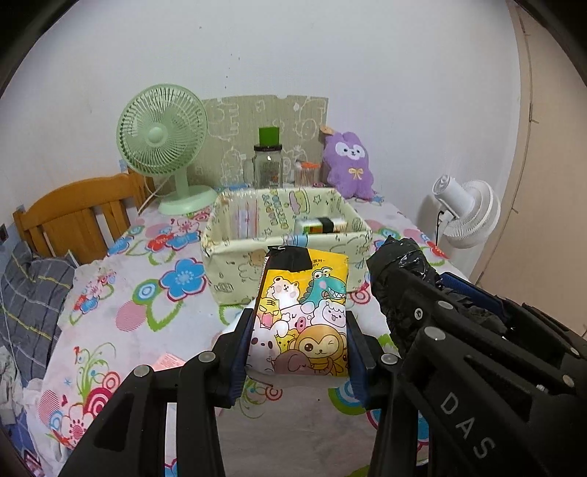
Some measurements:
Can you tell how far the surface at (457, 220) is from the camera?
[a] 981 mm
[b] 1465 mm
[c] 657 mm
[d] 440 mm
c
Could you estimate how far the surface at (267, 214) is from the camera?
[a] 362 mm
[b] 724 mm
a
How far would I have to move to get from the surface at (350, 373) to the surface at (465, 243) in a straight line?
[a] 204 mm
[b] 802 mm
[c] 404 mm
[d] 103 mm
b
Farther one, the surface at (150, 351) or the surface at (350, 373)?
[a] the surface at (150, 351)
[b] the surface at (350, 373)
a
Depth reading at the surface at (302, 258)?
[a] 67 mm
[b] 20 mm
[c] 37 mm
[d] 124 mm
d
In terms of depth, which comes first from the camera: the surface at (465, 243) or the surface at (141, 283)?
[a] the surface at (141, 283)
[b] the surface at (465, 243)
a
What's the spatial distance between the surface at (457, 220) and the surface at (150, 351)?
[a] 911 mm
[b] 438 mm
a
